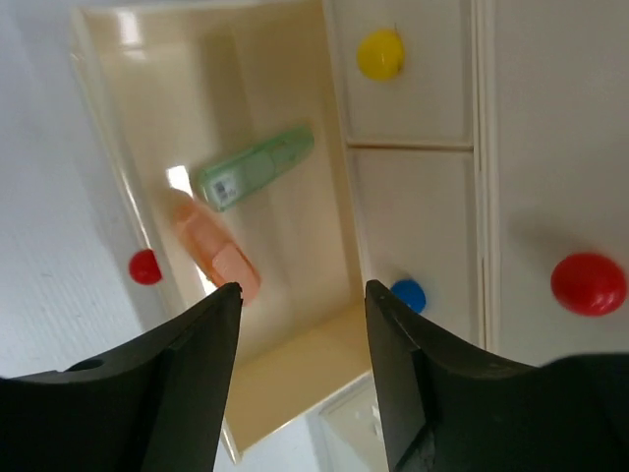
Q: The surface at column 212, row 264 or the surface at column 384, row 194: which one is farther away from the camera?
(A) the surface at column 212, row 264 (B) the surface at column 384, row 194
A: A
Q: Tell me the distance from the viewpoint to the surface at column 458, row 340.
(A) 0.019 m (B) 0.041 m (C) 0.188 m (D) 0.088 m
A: D
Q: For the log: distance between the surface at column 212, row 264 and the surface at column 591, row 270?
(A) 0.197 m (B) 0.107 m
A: A
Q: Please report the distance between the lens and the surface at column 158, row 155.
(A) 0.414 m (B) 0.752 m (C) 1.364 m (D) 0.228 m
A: D
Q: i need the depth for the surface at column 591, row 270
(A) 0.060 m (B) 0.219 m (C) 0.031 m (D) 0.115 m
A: D
